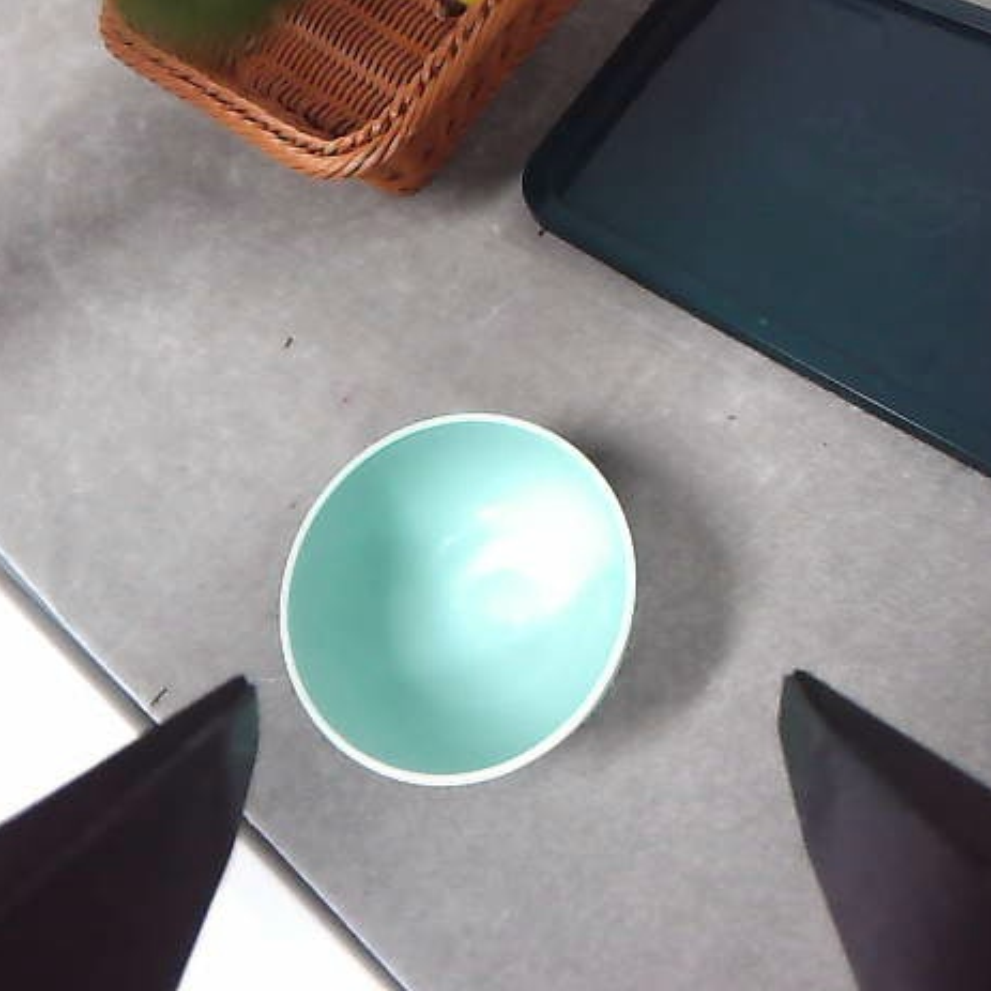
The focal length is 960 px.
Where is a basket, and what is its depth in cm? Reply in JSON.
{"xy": [354, 73], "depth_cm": 46.0}
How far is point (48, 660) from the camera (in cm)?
40.7
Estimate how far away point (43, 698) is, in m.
0.400
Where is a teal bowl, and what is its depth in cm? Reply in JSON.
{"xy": [461, 593], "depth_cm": 36.2}
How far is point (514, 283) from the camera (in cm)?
40.7
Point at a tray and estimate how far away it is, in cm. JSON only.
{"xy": [887, 202], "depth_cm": 36.9}
